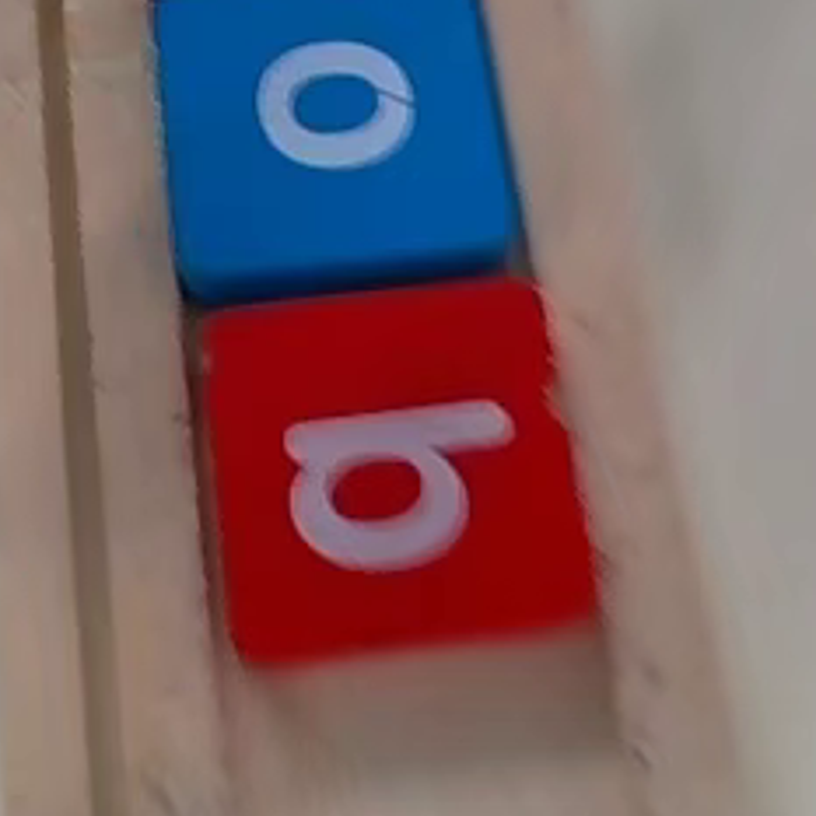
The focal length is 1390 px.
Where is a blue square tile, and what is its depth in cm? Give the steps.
Pixel: (330, 92)
Opposite edges: (167, 147), (494, 112)
Apparent span = sqrt((494 - 167)^2 + (147 - 112)^2) = 329 px
Real span: about 3.1 cm
Depth = focal length * real span / apparent span = 1390 * 3.1 / 329 = 13.1 cm
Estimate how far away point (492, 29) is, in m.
0.141
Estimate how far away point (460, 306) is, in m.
0.122
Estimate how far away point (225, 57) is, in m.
0.131
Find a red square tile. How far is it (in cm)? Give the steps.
Pixel: (390, 467)
Opposite edges: (214, 492), (569, 448)
Apparent span = sqrt((569 - 214)^2 + (492 - 448)^2) = 358 px
Real span: about 3.0 cm
Depth = focal length * real span / apparent span = 1390 * 3.0 / 358 = 11.6 cm
